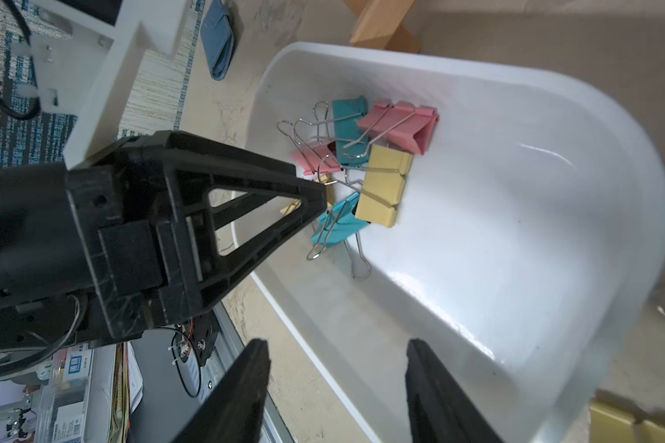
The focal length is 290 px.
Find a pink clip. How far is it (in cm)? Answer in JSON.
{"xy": [409, 131], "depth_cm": 19.0}
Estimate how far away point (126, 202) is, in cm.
11.6
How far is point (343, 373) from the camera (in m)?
0.16
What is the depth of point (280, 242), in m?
0.15
